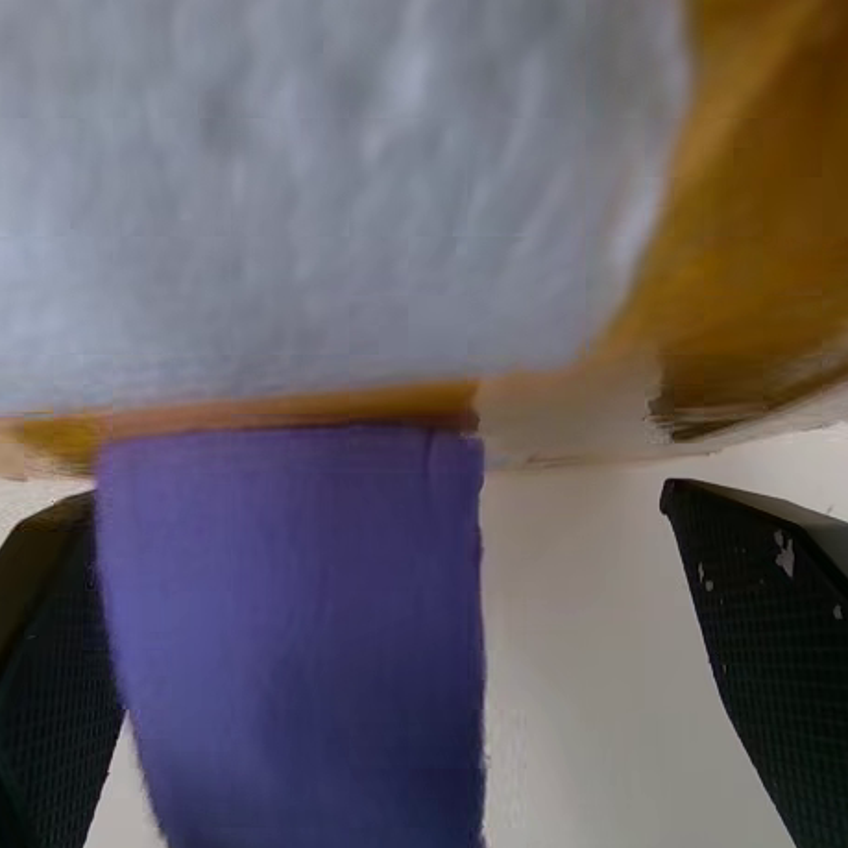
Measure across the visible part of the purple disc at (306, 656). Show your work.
True size ≈ 3.3 cm
Edges: (111, 656), (483, 656)
Apparent size = 483 - 111 = 372 px
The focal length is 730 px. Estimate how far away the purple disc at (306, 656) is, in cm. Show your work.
Depth = focal length × true size / apparent size = 730 × 3.3 / 372 = 6.5 cm
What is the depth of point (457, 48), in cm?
3.2
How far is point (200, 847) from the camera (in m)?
0.062
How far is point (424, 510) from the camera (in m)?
0.060
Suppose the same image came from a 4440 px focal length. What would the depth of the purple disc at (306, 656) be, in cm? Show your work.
Depth = focal length × true size / apparent size = 4440 × 3.3 / 372 = 39.4 cm
